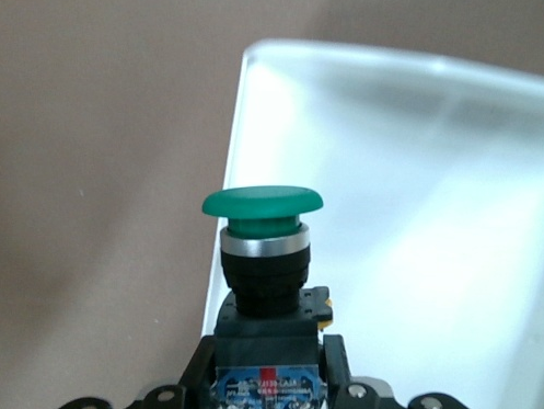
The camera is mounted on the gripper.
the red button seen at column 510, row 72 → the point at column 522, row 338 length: not in this picture
depth to the point at column 105, row 268: 30.8 cm
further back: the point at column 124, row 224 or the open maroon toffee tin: open maroon toffee tin not visible
